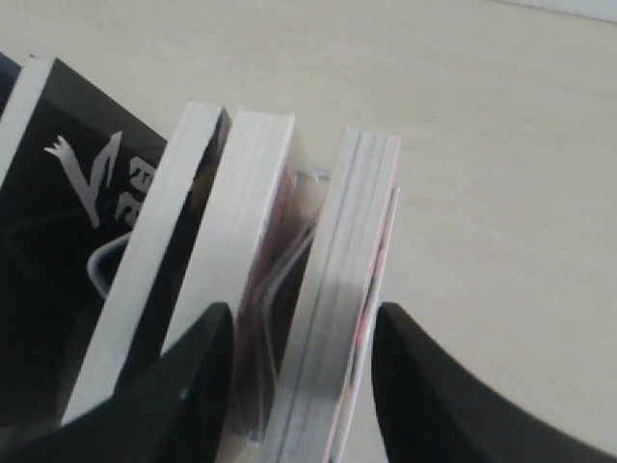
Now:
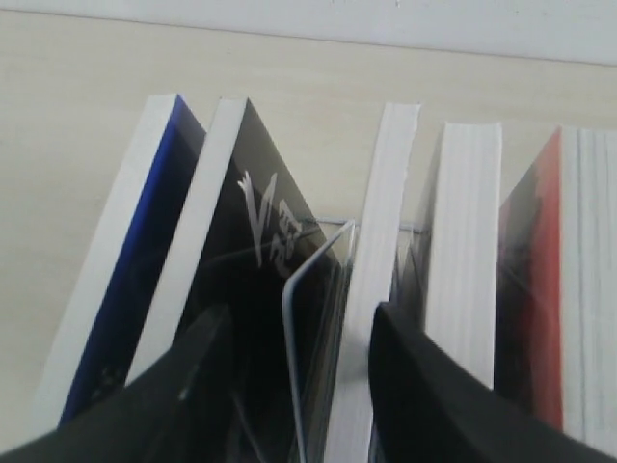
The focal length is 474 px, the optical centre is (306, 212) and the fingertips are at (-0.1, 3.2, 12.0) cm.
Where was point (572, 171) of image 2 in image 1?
[342, 176]
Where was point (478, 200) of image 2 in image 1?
[249, 199]
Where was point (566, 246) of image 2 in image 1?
[315, 256]
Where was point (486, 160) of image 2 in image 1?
[268, 156]
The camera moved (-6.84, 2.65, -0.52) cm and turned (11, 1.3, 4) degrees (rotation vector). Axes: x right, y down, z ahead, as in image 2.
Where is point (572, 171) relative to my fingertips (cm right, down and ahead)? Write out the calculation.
Match in image 1: (342, 176)
Lens distortion: small
Corrected for the turn = (342, 176) rotated by (-11, -1.3, -4) degrees = (332, 265)
Shift in x = 332 - 572 = -240 px
Pixels from centre = 332 - 306 = 26 px
Depth = (focal length · move right - pixels from centre · move ahead) / shift = (474 · (-6.84) - 26 · (-0.52)) / (-240) = (-3242.16 - (-13.52)) / (-240) = -3228.64 / (-240) = 13.5 cm
Right of the camera = (x - centre x) · depth / focal length = (572 - 306) · 13.5 / 474 = 7.6 cm
Down from the camera = (y - centre y) · depth / focal length = (171 - 212) · 13.5 / 474 = -1.2 cm
Offset = (right, down, depth) - fingertips = (7.6, -1.2, 13.5) - (-0.1, 3.2, 12.0) = (7.7, -4.4, 1.5) cm
Would the fingertips close on that exact spot? no
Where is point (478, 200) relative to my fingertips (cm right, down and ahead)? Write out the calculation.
Match in image 1: (249, 199)
Lens distortion: small
Corrected for the turn = (249, 199) rotated by (-11, -1.3, -4) degrees = (240, 295)
Shift in x = 240 - 478 = -238 px
Pixels from centre = 240 - 306 = -66 px
Depth = (focal length · move right - pixels from centre · move ahead) / shift = (474 · (-6.84) - (-66) · (-0.52)) / (-238) = (-3242.16 - 34.32) / (-238) = -3276.48 / (-238) = 13.8 cm
Right of the camera = (x - centre x) · depth / focal length = (478 - 306) · 13.8 / 474 = 5.0 cm
Down from the camera = (y - centre y) · depth / focal length = (200 - 212) · 13.8 / 474 = -0.3 cm
Offset = (right, down, depth) - fingertips = (5.0, -0.3, 13.8) - (-0.1, 3.2, 12.0) = (5.1, -3.5, 1.8) cm
Would the fingertips close on that exact spot? no
